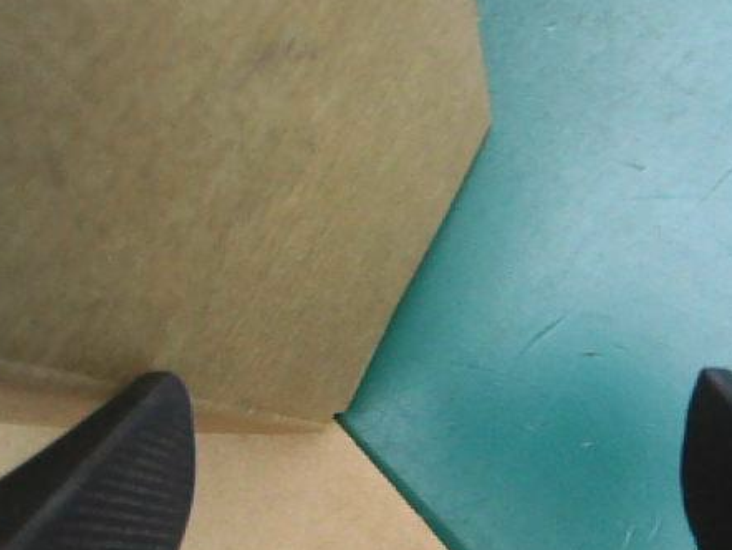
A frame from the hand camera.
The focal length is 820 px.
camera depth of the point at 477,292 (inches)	9.3
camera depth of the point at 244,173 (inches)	4.9
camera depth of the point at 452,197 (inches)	9.4
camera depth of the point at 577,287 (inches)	9.1
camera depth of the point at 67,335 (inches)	4.1
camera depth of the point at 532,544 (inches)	9.0
